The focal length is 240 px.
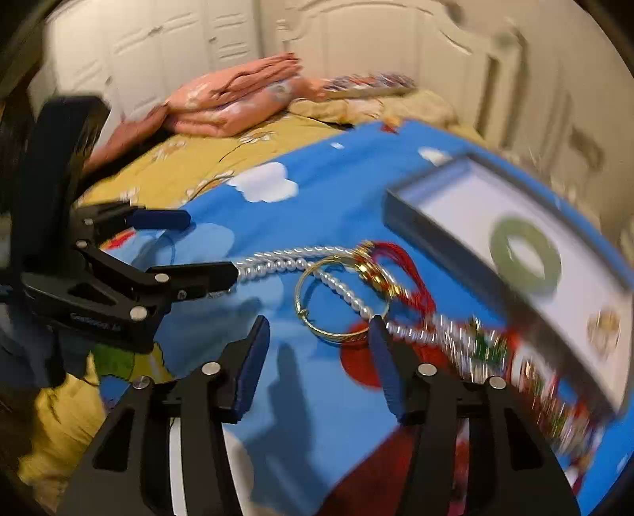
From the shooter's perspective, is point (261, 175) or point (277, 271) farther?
point (261, 175)

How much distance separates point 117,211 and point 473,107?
1128mm

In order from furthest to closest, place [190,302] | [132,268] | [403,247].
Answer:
[403,247] → [190,302] → [132,268]

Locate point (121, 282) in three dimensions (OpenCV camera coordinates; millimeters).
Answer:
(-93, 9, 87)

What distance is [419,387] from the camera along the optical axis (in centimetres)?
6.9

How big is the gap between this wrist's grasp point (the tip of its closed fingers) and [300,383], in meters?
0.032

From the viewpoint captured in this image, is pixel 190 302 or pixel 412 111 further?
pixel 412 111

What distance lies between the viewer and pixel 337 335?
13.7 centimetres

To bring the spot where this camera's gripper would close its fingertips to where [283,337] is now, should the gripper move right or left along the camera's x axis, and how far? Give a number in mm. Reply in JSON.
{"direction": "left", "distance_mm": 22}

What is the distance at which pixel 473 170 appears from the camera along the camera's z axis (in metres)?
0.241

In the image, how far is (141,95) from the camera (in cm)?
116.5

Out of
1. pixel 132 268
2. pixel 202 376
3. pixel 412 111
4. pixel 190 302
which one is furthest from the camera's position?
pixel 412 111

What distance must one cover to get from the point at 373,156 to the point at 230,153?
0.598 meters

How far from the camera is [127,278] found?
87mm

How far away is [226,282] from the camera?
0.139 m

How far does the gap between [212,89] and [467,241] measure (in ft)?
3.256

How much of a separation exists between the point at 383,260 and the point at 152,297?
14.7 centimetres

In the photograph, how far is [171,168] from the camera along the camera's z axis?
0.692 metres

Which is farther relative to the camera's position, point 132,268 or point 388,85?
point 388,85

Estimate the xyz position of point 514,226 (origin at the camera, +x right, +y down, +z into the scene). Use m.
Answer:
(0.182, -0.033, 0.171)

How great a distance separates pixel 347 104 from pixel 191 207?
0.770 metres

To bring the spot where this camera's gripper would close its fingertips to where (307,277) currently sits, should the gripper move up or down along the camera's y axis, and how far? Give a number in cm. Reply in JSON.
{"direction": "up", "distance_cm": 2.6}

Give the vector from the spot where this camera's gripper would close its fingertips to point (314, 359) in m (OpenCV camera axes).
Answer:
(-0.003, 0.018, 0.002)

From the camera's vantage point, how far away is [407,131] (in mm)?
325

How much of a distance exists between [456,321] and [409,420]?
0.097 m

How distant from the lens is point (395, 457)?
0.091m

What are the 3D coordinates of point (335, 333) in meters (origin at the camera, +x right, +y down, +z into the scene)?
(0.010, 0.042, 0.140)
